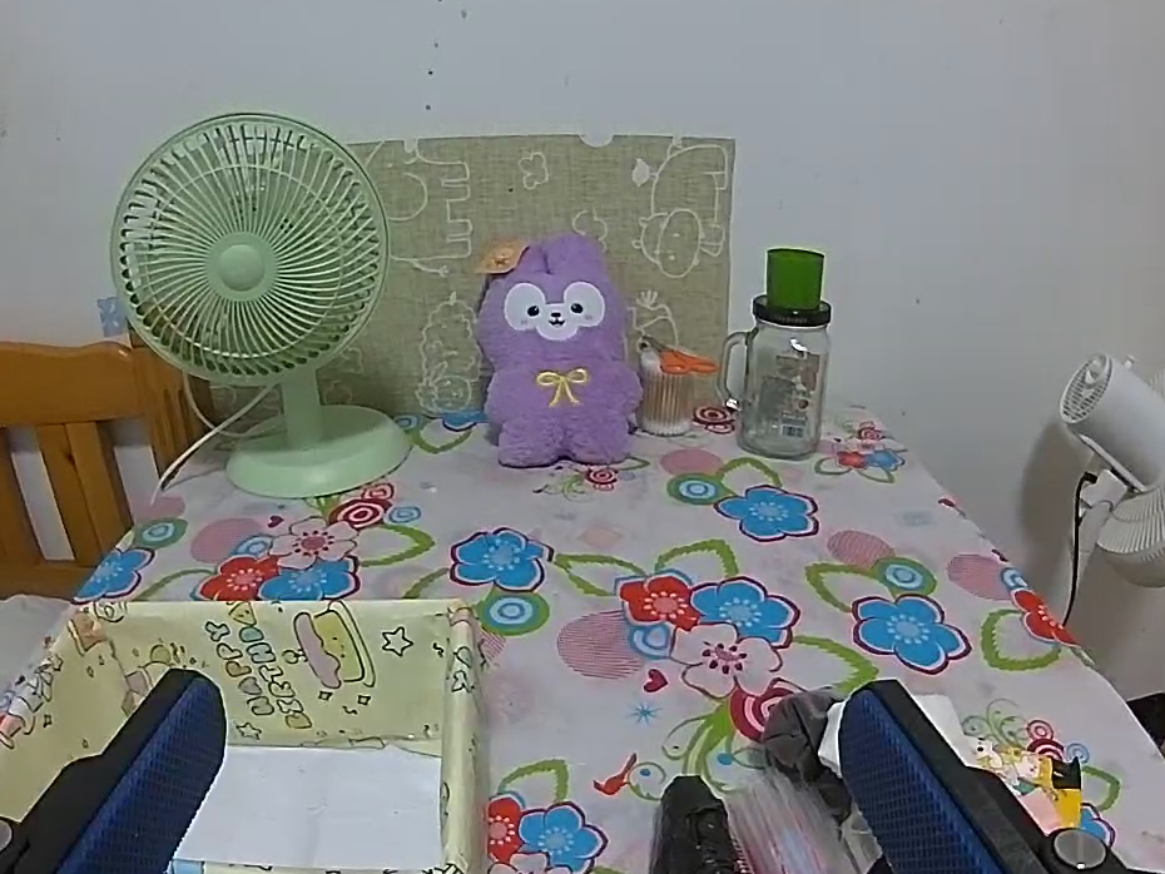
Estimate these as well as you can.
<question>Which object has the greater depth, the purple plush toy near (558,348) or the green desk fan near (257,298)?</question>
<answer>That would be the purple plush toy.</answer>
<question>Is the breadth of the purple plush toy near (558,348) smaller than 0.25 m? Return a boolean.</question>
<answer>true</answer>
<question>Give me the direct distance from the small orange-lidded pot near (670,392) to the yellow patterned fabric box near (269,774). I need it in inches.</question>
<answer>~20 in</answer>
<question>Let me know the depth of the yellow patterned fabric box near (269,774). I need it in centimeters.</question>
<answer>About 35 cm.</answer>
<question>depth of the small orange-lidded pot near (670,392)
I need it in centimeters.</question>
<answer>It's about 72 cm away.</answer>
